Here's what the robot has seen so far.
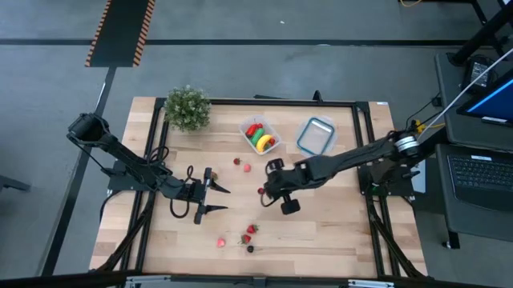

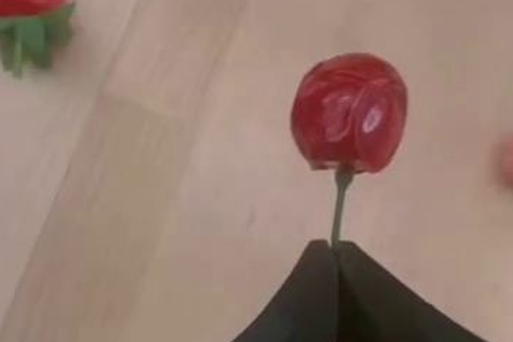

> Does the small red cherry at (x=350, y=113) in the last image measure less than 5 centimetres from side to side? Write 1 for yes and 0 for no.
1
